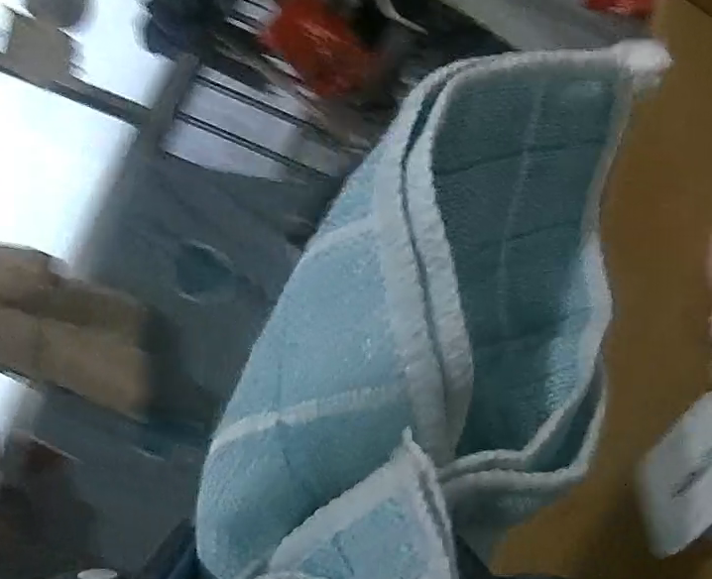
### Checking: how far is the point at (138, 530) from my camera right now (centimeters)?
About 237.2 cm from the camera.

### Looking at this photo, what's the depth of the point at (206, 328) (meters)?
Somewhere near 2.604 m.

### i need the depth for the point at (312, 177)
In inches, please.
Depth: 110.4 in.

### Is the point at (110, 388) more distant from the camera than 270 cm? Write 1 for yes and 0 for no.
0

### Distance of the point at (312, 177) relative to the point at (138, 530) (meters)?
I'd say 1.449 m.

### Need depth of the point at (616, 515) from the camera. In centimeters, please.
35.6 cm from the camera.

